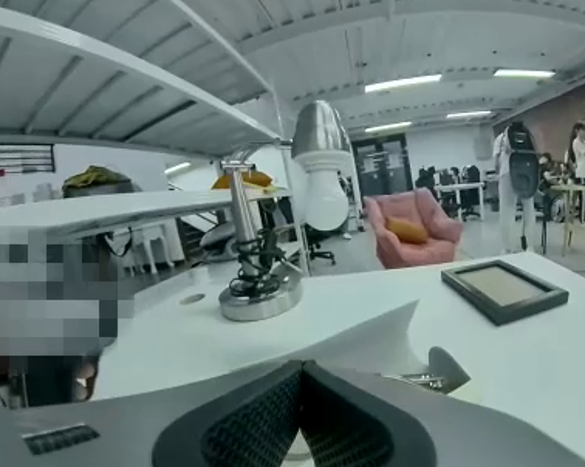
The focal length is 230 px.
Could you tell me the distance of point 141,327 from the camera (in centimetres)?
39.0

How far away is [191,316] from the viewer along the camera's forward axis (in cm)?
40.4

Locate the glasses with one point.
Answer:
[441, 373]

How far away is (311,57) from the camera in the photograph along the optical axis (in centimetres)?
272.7

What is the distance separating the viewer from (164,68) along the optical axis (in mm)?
1106

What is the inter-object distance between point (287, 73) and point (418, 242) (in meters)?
2.983

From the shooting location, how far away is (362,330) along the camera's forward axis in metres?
0.157

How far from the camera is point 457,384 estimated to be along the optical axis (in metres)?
0.125

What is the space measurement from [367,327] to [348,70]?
405.9 cm

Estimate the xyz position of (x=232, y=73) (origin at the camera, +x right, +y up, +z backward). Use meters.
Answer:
(-0.402, 1.057, -1.359)

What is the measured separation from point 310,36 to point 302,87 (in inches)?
59.02

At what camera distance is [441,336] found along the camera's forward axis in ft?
0.678

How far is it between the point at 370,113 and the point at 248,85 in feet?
12.629

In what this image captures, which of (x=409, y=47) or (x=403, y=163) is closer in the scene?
(x=409, y=47)

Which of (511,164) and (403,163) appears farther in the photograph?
(403,163)

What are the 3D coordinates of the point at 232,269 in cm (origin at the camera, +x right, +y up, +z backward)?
(-32.2, -19.5, -123.2)

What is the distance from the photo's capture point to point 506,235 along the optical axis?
185.4 centimetres
